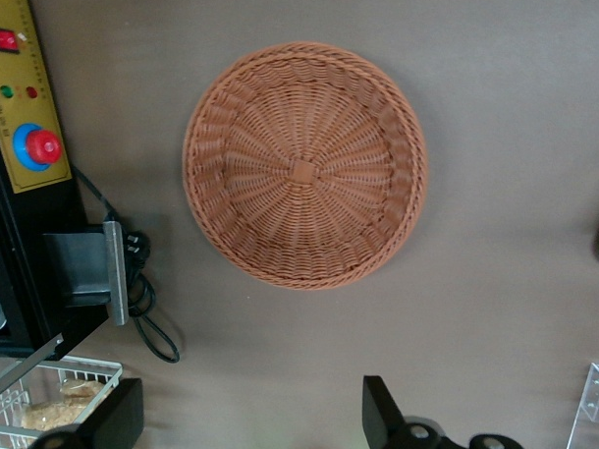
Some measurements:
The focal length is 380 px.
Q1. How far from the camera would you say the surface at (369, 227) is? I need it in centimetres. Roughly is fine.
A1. Depth: 50 centimetres.

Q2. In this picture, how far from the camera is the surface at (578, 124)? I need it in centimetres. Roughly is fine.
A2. Maybe 44 centimetres.

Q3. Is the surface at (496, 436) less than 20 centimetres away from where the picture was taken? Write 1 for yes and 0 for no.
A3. 1

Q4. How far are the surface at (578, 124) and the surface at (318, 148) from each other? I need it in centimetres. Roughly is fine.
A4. About 31 centimetres.

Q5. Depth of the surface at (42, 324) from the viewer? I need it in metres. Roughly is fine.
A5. It's 0.50 metres away.

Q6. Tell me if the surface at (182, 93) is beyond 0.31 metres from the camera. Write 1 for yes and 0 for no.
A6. 1

